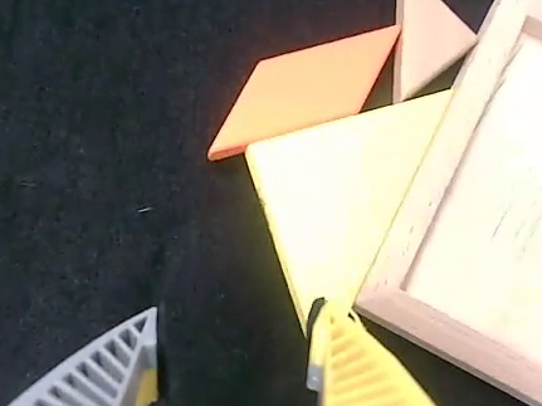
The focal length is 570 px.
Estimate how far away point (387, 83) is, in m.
0.184
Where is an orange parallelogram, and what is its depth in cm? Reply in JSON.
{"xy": [308, 89], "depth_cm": 18.1}
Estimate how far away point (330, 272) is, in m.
0.169
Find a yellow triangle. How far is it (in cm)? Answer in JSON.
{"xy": [346, 195], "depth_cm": 17.4}
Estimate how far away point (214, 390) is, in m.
0.165
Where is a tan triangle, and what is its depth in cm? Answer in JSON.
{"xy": [426, 34], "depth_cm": 18.3}
